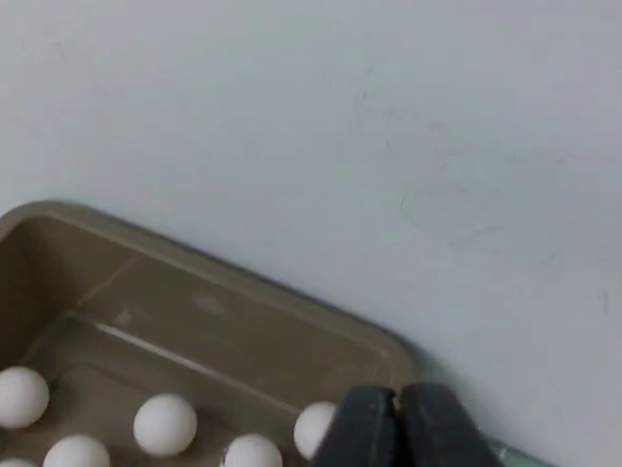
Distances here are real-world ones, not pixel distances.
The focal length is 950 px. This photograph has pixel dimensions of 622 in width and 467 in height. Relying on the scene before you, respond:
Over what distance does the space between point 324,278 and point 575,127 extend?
0.743 feet

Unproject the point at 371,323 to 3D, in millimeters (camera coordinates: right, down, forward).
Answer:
(38, 57, 605)

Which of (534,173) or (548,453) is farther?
(548,453)

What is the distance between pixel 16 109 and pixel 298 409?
0.272 m

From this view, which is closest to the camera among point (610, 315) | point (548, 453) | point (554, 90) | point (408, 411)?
point (408, 411)

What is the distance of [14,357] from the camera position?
680mm

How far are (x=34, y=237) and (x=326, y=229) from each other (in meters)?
0.223

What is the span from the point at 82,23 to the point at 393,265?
0.217m

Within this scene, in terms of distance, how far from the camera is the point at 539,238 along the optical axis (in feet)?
1.544

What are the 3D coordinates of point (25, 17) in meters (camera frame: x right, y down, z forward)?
(-0.157, -0.120, 0.537)

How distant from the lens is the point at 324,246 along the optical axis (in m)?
0.567

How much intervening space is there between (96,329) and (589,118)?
1.414 ft

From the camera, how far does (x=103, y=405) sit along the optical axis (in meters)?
0.672

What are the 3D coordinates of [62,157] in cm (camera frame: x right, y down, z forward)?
(-16.2, -5.0, 63.5)

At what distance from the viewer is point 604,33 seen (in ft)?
1.200

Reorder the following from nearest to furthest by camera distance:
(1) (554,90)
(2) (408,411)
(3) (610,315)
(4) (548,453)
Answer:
(2) (408,411) → (1) (554,90) → (3) (610,315) → (4) (548,453)

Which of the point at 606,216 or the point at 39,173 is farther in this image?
the point at 39,173

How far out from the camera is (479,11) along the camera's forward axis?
386 millimetres

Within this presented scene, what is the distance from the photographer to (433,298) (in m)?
0.554

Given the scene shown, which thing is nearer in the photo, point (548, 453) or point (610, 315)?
point (610, 315)

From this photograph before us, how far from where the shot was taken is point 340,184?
51.5cm

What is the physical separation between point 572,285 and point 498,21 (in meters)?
0.163

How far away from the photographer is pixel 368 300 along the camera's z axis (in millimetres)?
589
